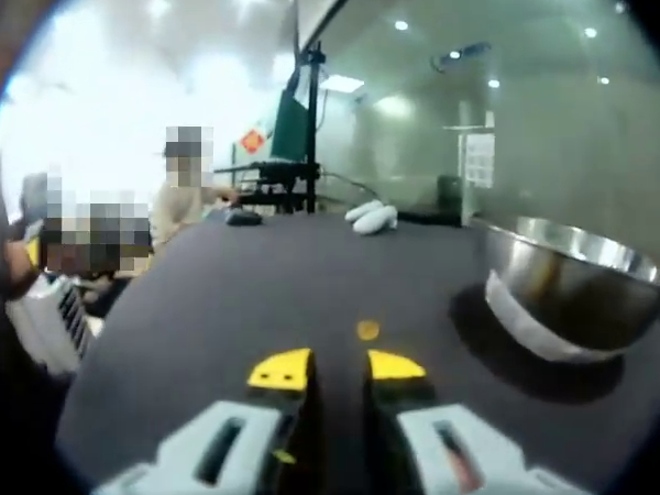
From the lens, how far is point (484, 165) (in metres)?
0.476

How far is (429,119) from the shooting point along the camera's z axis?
0.622m

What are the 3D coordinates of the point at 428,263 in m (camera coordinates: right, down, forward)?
(0.139, 0.023, 0.306)

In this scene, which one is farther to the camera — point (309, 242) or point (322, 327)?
point (309, 242)

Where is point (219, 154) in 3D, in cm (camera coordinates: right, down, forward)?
(-159.4, -132.3, 285.1)

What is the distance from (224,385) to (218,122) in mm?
3541

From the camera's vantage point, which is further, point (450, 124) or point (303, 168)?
point (303, 168)

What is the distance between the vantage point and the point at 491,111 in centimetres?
40.6

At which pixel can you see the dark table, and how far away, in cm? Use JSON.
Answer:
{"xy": [241, 298], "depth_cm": 21.2}

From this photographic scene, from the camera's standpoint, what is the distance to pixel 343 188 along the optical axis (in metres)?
1.319

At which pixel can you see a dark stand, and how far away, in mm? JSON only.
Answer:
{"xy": [311, 144], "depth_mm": 827}

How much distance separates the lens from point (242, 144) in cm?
289.2

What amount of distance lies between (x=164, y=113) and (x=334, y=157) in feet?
10.250

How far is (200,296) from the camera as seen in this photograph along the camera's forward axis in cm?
20.9

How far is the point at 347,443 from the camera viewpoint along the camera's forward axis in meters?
0.078

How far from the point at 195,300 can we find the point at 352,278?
17.3 cm

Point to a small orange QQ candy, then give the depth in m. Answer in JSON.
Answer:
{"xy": [366, 330], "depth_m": 0.163}

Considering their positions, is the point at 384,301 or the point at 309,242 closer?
the point at 384,301

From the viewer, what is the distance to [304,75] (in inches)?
29.16

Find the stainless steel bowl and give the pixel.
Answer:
(576, 298)

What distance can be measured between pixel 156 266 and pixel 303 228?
0.324 metres
